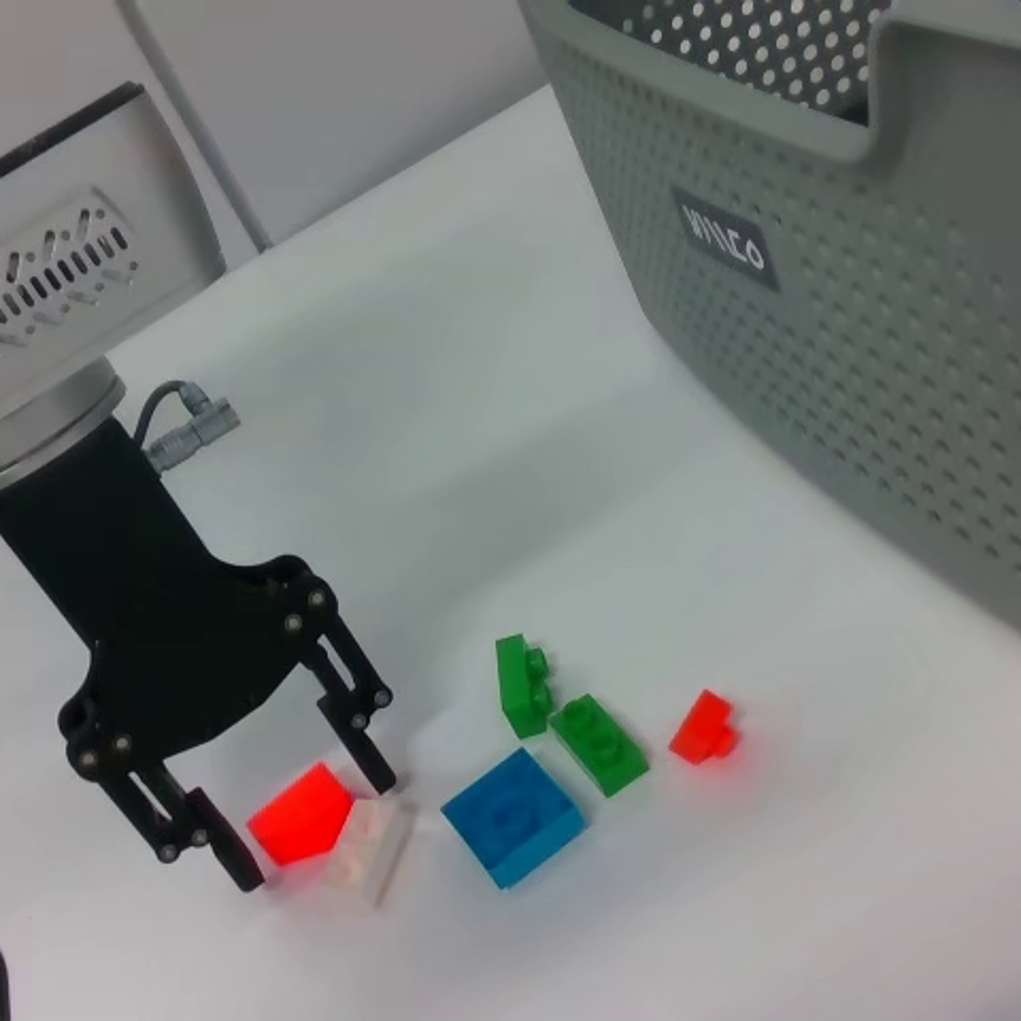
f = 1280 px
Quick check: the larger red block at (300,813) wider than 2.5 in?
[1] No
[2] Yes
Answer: 1
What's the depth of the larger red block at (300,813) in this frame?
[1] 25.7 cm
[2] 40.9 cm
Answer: 2
